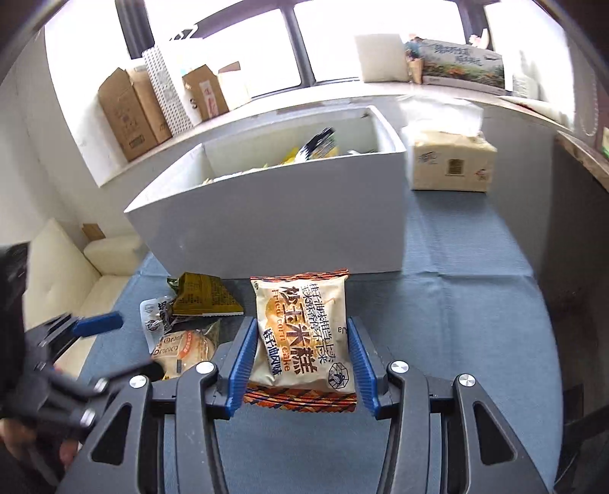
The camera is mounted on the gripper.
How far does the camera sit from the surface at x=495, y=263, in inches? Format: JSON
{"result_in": 7.3}
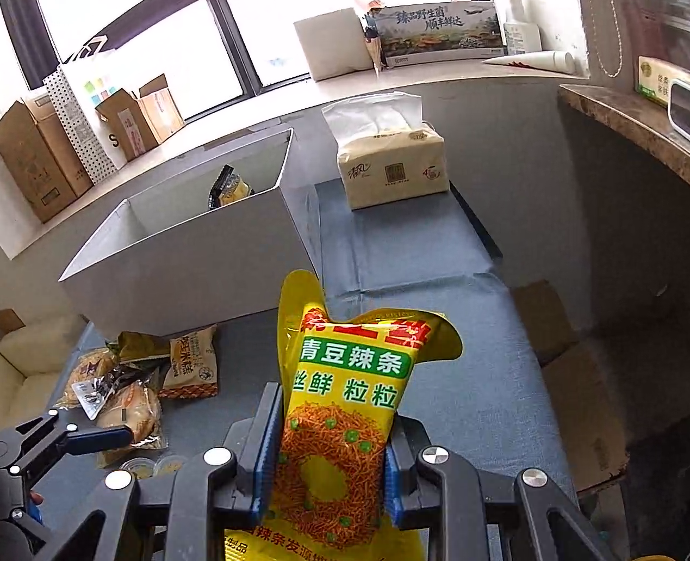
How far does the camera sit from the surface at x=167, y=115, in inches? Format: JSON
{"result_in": 32.7}
